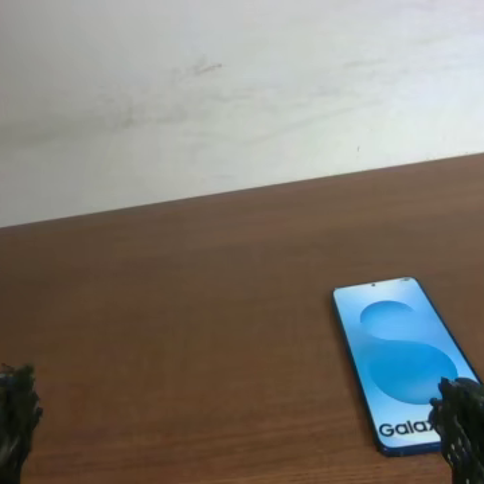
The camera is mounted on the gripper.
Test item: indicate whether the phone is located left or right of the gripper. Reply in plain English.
I'd say right.
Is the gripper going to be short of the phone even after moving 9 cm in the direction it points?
Yes
